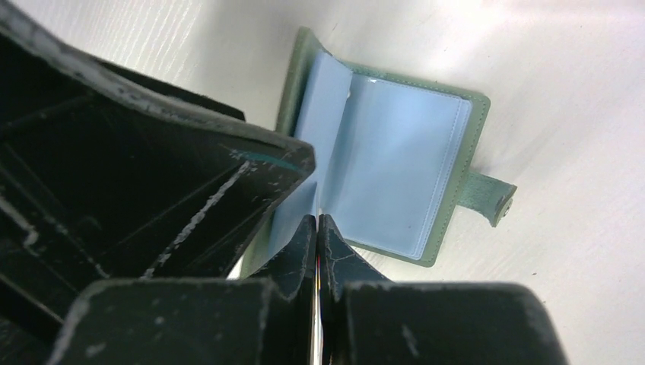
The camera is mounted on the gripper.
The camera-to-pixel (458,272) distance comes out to 0.20m.
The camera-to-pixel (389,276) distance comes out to 0.21m.
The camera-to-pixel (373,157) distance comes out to 0.19m.
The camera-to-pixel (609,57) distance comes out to 0.17m.
